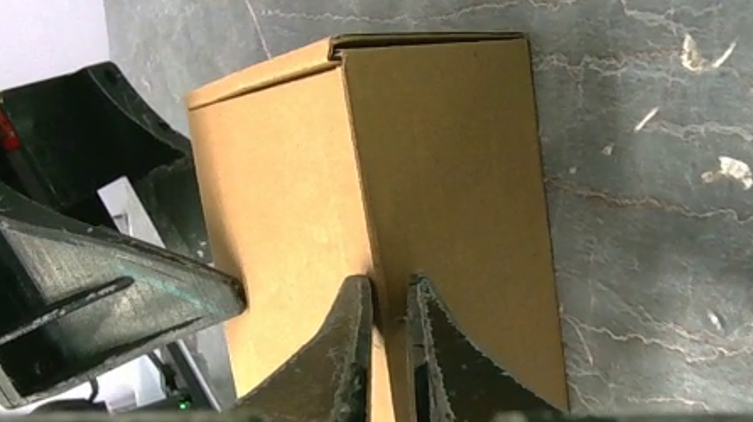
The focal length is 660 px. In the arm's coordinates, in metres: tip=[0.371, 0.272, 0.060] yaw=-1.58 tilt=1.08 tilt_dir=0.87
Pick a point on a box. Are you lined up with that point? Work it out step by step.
Box: at (377, 157)
Where the gripper would land if lowered vertically: (483, 265)
Gap right in the image ≈ -0.003 m
Gap up in the image ≈ 0.031 m
Image right, in the arm's axes = (cos(yaw), sin(yaw)) = (cos(-1.58), sin(-1.58)) = (-0.009, -1.000)
Image up, in the arm's axes = (-sin(yaw), cos(yaw)) = (1.000, -0.009)
Move = gap right * image right + gap up * image up = -0.003 * (-0.009, -1.000) + 0.031 * (1.000, -0.009) = (0.031, 0.003) m
New position = tip + move = (0.371, 0.272) + (0.031, 0.003) = (0.402, 0.275) m
Length of the move = sqrt(0.031^2 + 0.003^2) = 0.031 m
Lined up (within 0.02 m)? 0.031 >= 0.02, so no
